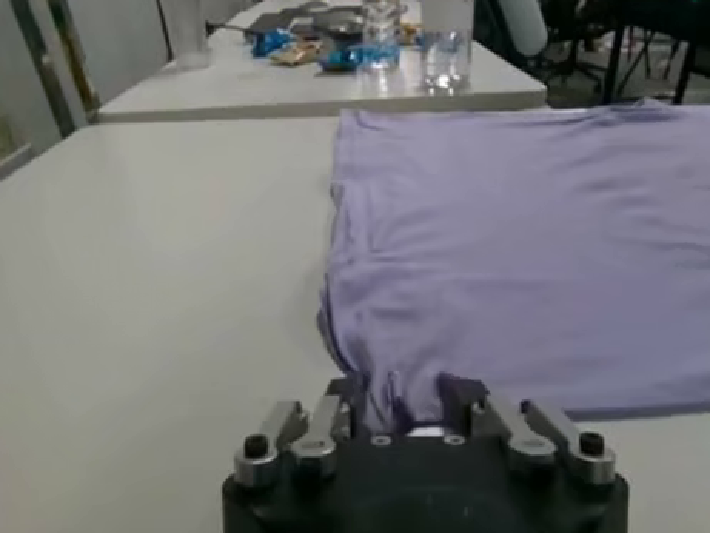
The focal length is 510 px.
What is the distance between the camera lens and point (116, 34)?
2296 mm

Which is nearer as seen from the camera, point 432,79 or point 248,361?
point 248,361

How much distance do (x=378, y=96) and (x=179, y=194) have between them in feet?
1.109

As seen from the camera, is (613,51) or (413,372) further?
(613,51)

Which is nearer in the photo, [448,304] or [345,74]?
[448,304]

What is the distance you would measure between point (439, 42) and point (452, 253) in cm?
44.0

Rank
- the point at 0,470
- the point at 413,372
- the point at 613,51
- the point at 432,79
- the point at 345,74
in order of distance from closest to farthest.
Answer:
the point at 0,470
the point at 413,372
the point at 432,79
the point at 345,74
the point at 613,51

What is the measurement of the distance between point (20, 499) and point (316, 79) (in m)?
0.673

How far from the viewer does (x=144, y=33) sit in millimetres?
2577

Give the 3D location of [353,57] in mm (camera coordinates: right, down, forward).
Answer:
(-2, -325, 793)

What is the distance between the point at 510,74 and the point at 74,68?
0.598 metres

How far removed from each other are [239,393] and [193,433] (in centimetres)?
2.6

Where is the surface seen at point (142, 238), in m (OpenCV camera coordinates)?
(-0.148, -0.020, 0.361)

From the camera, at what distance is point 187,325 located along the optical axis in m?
0.275

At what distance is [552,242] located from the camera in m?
0.326

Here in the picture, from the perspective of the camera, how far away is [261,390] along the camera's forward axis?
0.763ft

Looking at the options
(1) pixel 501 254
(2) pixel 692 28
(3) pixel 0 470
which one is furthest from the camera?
(2) pixel 692 28

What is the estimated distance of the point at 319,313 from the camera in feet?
0.911

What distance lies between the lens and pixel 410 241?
13.11 inches

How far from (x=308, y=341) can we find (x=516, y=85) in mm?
556

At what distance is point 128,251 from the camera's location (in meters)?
0.345

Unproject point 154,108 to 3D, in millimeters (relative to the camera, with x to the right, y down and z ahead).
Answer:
(-256, -202, 659)

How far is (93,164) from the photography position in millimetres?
489
